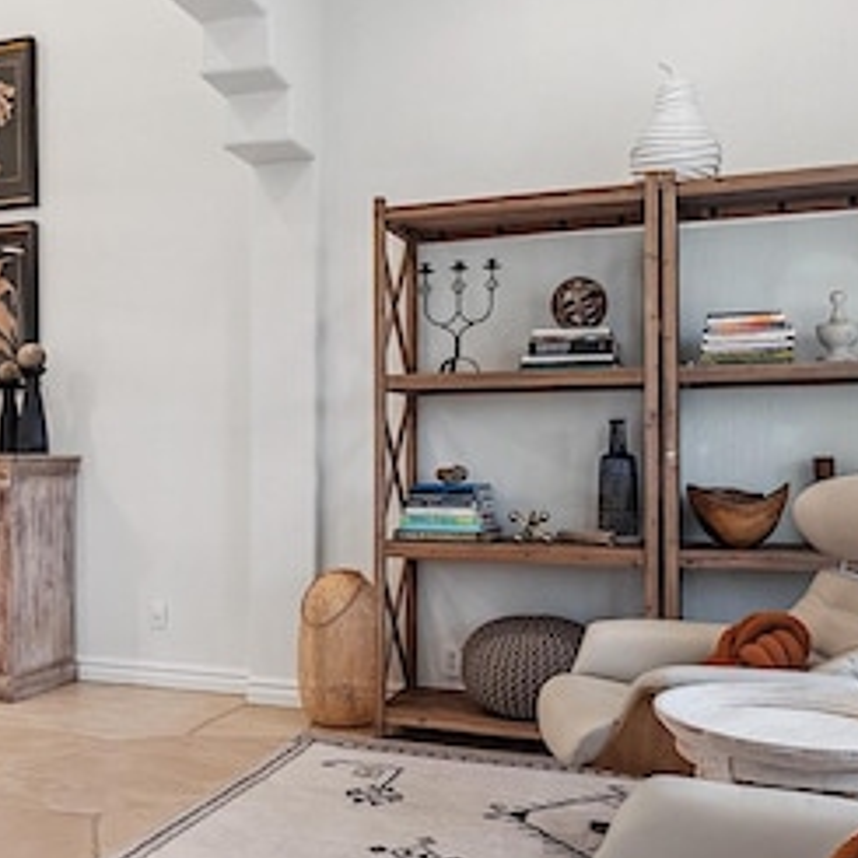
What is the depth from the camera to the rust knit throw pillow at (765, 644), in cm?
289.8
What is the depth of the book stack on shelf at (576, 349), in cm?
399.4
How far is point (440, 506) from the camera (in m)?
4.13
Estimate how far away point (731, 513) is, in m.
3.81
